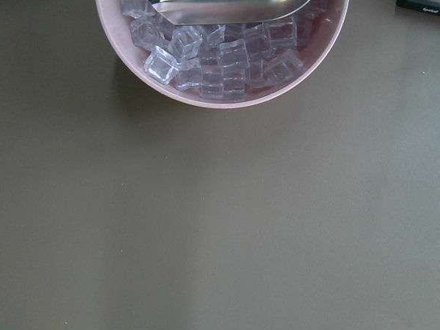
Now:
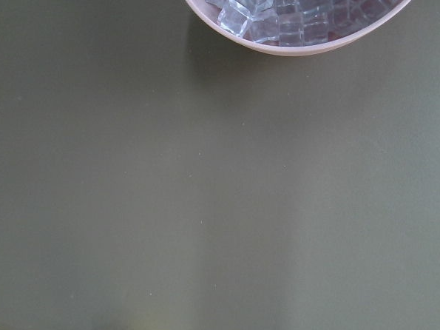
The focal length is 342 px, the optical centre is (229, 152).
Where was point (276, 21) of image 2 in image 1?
[199, 71]
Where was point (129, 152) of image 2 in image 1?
[48, 179]
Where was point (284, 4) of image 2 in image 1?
[207, 56]
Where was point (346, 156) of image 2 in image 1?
[257, 190]
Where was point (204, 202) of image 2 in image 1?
[125, 230]
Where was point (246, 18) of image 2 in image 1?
[171, 67]
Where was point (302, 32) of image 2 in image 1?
[222, 84]
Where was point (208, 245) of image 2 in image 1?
[128, 272]
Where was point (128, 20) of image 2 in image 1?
[52, 46]
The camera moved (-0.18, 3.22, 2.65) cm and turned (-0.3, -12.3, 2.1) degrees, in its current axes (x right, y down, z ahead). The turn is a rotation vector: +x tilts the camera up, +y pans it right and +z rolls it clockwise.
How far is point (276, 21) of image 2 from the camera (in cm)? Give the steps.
Same point in image 1: (199, 71)
Lens distortion: small
With the camera's turn undone = (199, 71) rotated by (0.3, 12.3, -2.1) degrees = (270, 69)
Disparity in y = 69 - 21 = 48 px
Pixels from centre = 69 - 152 = -83 px
Depth = (focal length * move down - pixels from centre * move ahead) / disparity = (342 * 3.22 - (-83) * 2.65) / 48 = (1101.24 - (-219.95)) / 48 = 1321.19 / 48 = 27.5 cm
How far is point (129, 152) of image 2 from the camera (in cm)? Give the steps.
Same point in image 1: (48, 179)
Lens distortion: small
With the camera's turn undone = (48, 179) rotated by (0.3, 12.3, -2.1) degrees = (135, 180)
Disparity in y = 180 - 152 = 28 px
Pixels from centre = 180 - 152 = 28 px
Depth = (focal length * move down - pixels from centre * move ahead) / disparity = (342 * 3.22 - 28 * 2.65) / 28 = (1101.24 - 74.2) / 28 = 1027.04 / 28 = 36.7 cm
